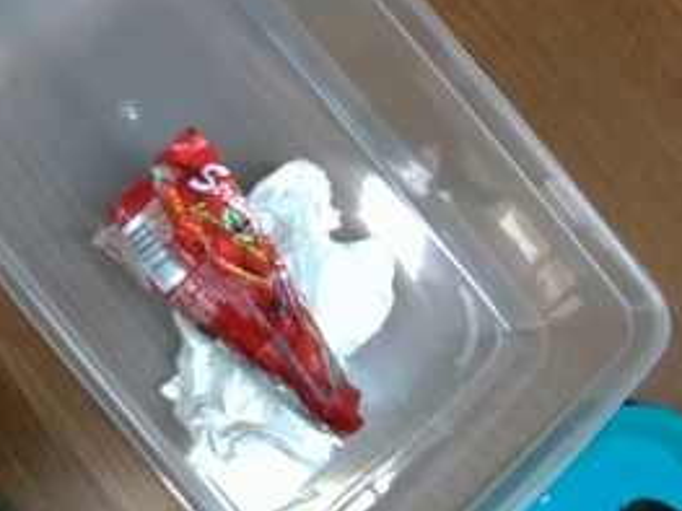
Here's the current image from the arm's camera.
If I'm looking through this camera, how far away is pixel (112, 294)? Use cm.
38.3 centimeters
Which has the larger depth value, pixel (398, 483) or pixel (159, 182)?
Pixel (398, 483)
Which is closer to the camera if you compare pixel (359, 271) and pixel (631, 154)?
Pixel (359, 271)
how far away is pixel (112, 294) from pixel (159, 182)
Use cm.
7.6 centimeters
